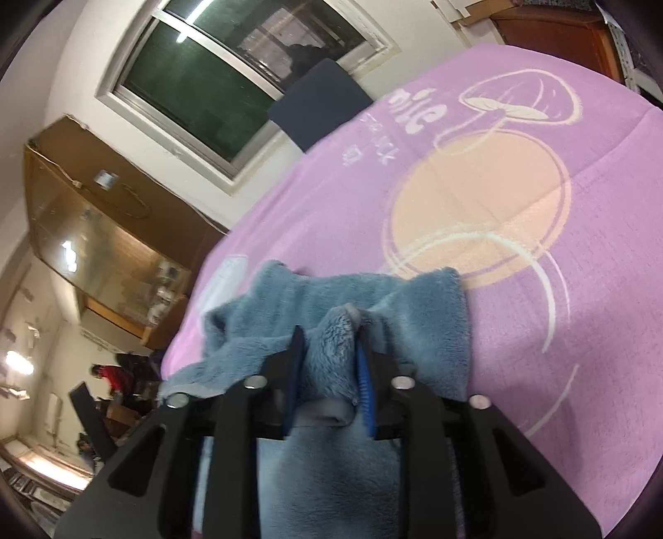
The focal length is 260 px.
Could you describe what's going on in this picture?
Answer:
Black gripper fingers are pinching a fuzzy blue cloth that rests on a purple tablecloth printed with a fruit design. The view is tilted, with a window and a dark chair back behind the table. Off to the left are a brown cabinet-like piece with a glossy panel and a cluttered part of the room.
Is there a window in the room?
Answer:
Yes, behind the table.
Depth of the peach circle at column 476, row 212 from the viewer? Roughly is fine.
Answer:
around 15cm
